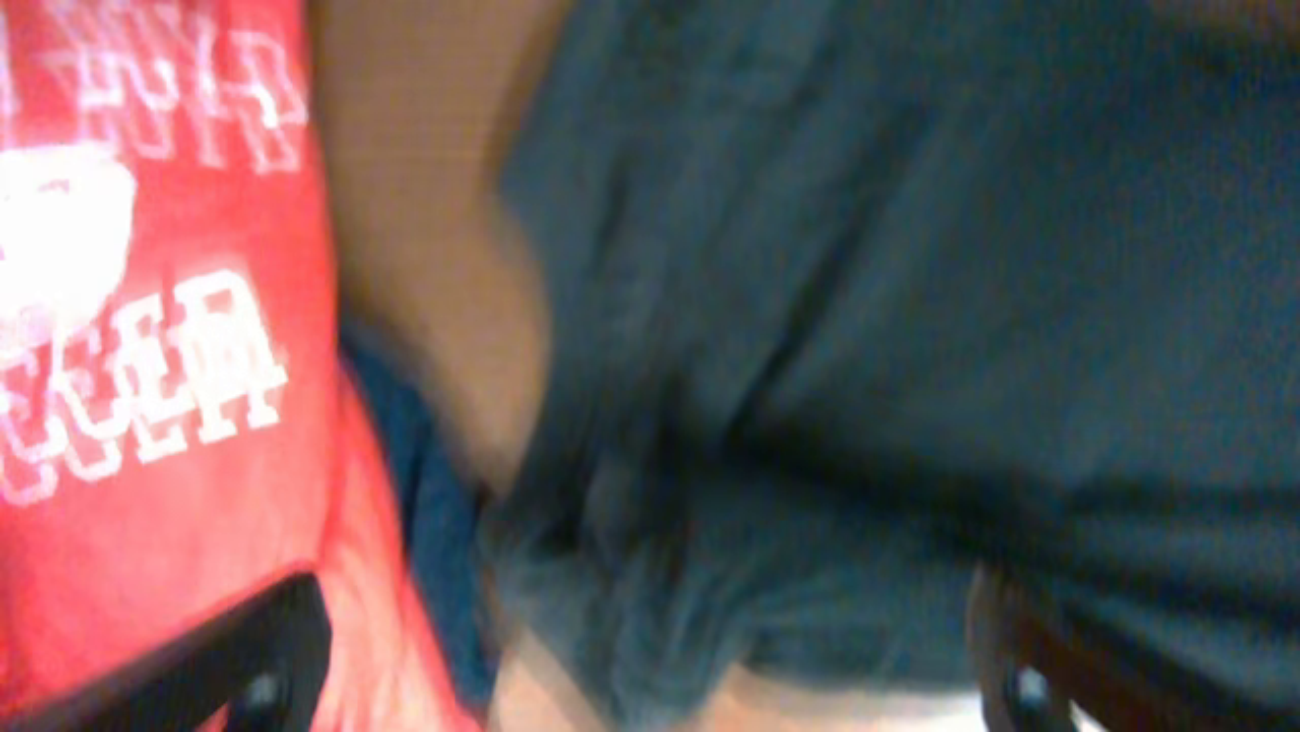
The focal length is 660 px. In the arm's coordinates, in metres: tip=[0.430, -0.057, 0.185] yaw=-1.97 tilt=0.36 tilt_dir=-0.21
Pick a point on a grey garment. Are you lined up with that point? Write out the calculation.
Grey garment: at (908, 220)
Where the gripper would land: (682, 401)
Error right in the picture ~ 0.091 m
Error up in the picture ~ 0.077 m
Picture right, in the arm's axes = (cos(yaw), sin(yaw)) = (cos(-1.97), sin(-1.97)) = (-0.389, -0.921)
Picture up, in the arm's axes = (-sin(yaw), cos(yaw)) = (0.921, -0.389)
Move = error right * picture right + error up * picture up = 0.091 * (-0.389, -0.921) + 0.077 * (0.921, -0.389) = (0.036, -0.114) m
Target = tip + move = (0.430, -0.057) + (0.036, -0.114) = (0.466, -0.171) m
Length of the move = sqrt(0.036**2 + (-0.114)**2) = 0.120 m
Lined up (within 0.02 m)? 0.120 >= 0.02, so no
